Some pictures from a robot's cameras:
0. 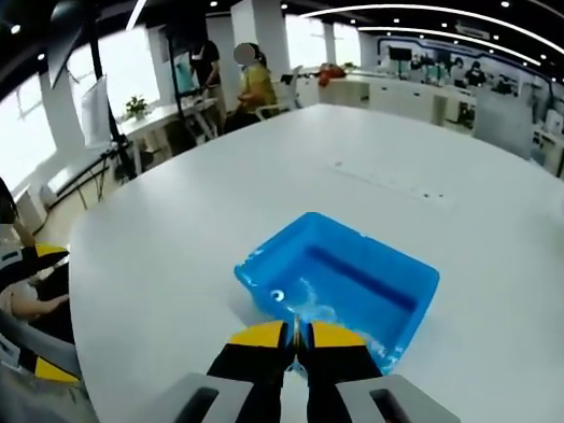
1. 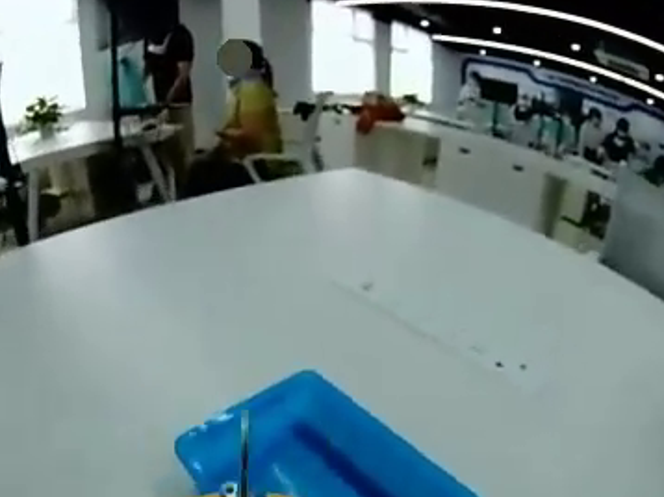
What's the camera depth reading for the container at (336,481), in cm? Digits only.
25.2
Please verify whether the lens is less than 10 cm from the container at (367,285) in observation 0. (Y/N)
N
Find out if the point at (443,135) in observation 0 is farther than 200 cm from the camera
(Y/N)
N
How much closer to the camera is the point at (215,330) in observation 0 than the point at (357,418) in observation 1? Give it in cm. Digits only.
4.4
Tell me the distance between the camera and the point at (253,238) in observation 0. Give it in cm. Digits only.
32.9
